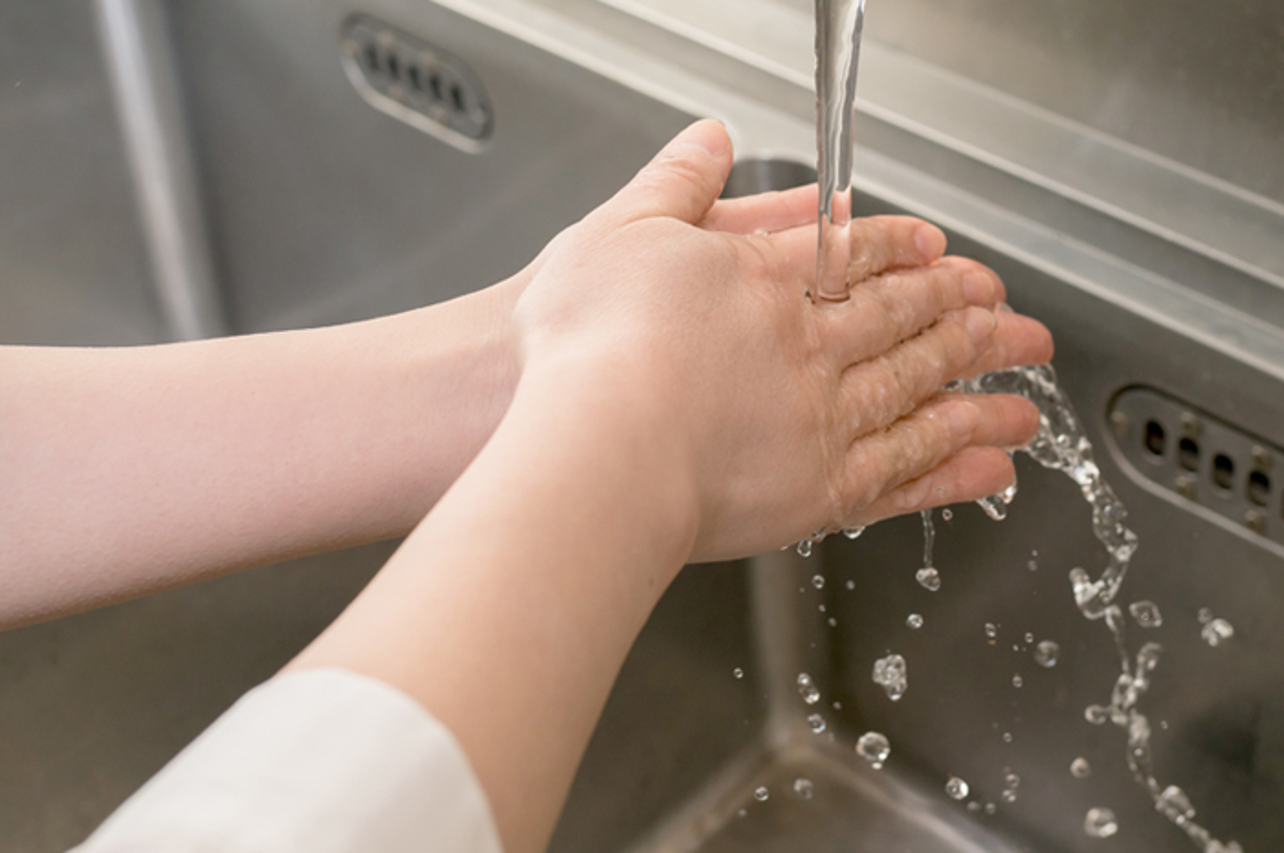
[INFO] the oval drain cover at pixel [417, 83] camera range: 0.713 meters
